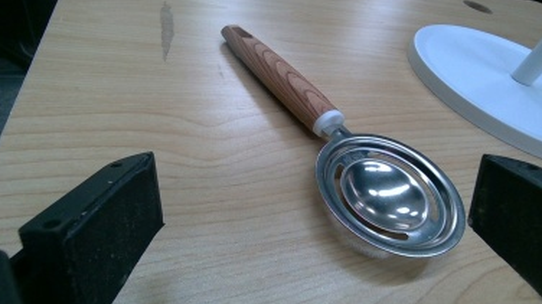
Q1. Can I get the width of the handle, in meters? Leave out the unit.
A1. 0.019

